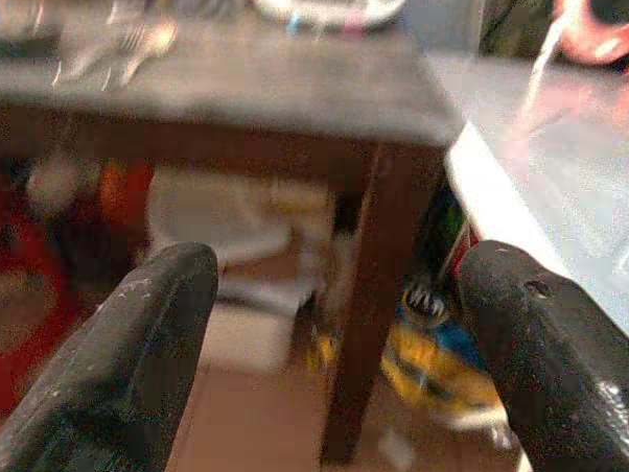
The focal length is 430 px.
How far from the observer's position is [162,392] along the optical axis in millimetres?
71

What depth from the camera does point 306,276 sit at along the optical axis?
87.7 centimetres

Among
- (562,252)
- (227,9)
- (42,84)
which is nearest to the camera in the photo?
(562,252)

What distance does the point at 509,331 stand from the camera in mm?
78

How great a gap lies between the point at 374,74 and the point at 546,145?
0.688 feet

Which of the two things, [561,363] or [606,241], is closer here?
[561,363]

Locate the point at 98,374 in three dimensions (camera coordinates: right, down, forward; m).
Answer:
(-0.029, 0.019, 0.058)

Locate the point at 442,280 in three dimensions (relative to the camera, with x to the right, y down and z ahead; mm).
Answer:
(293, 102, 975)

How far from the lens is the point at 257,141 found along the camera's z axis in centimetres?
40.1

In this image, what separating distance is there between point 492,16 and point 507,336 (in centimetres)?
95.0

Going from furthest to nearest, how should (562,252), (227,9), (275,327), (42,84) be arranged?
(275,327)
(227,9)
(42,84)
(562,252)

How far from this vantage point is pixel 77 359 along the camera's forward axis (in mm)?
60

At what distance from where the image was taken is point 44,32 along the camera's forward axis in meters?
0.443

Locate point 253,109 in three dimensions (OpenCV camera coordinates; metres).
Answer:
(-0.053, -0.110, 0.373)

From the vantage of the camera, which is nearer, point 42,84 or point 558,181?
point 558,181

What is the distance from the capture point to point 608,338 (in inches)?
2.44

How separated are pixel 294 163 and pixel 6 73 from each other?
10.45 inches

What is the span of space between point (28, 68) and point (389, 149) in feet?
1.119

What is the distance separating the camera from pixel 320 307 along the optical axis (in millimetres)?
893

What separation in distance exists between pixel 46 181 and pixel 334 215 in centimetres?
67.3

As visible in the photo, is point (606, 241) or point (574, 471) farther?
point (606, 241)

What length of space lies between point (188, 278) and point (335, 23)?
0.689 m

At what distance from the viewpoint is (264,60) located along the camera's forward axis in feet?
1.606
